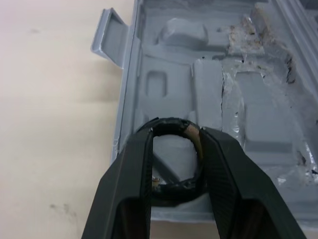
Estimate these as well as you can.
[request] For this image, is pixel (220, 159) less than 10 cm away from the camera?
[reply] Yes
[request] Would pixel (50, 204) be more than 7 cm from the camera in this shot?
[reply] Yes
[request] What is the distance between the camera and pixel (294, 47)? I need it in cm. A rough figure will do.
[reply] Roughly 14 cm.
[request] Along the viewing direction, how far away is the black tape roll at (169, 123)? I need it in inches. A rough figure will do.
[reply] About 4 in from the camera.
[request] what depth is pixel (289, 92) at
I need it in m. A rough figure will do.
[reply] It's roughly 0.14 m from the lens.
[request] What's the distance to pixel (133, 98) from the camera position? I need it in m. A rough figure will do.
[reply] Estimated at 0.13 m.
